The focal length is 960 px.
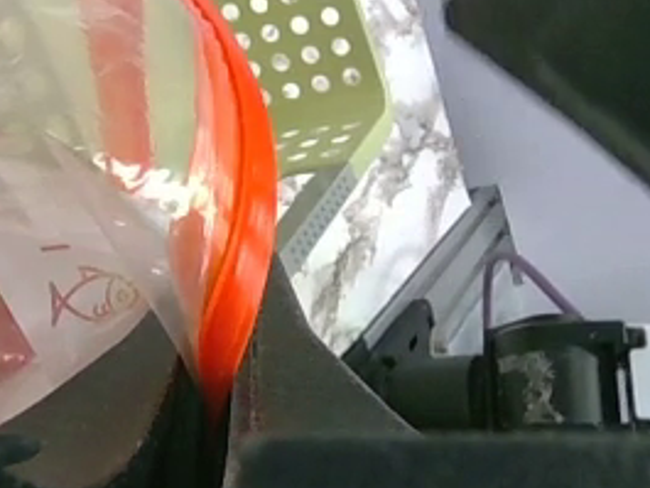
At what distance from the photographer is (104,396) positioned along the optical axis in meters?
0.09

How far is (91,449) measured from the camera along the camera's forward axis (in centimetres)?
7.5

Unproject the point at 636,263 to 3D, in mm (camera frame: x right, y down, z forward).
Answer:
(257, 15, 814)

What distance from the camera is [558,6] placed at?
0.12 metres

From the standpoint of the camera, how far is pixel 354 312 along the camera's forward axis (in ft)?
1.88

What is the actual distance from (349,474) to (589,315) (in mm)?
842

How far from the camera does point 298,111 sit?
455 millimetres

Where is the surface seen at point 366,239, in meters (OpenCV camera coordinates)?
(0.025, -0.004, 0.603)

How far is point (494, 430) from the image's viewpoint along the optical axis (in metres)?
0.52

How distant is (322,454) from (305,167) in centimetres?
39.6

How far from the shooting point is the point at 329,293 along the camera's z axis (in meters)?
0.55

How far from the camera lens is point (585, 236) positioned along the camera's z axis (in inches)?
32.28

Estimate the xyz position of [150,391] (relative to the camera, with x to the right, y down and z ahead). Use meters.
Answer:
(-0.016, 0.014, 0.090)

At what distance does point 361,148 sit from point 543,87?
11.84 inches

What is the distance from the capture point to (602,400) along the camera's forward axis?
485mm
